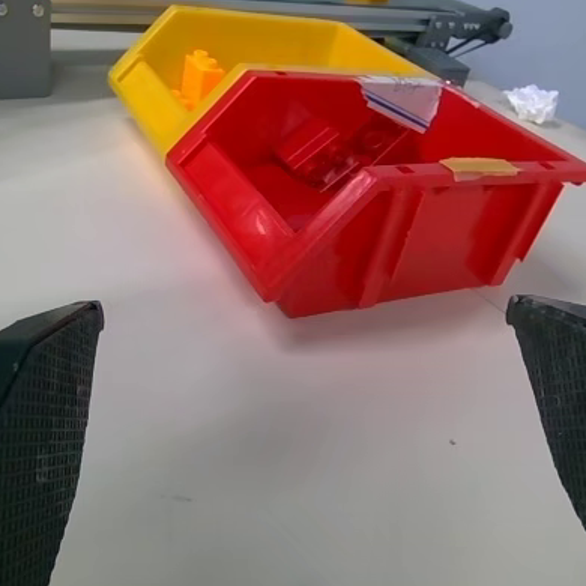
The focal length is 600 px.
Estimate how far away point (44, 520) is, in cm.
7.3
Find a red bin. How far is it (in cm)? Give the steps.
Position in the image: (322, 182)
Edge pixels: (181, 187), (549, 211)
Apparent span = √((549 - 181)² + (211 - 187)²) = 369 px
Actual span ≈ 18.6 cm
Distance from the camera = focal length × actual span / apparent span = 600 × 18.6 / 369 = 30.2 cm
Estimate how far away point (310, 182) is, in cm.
31.7
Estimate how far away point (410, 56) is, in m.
0.624
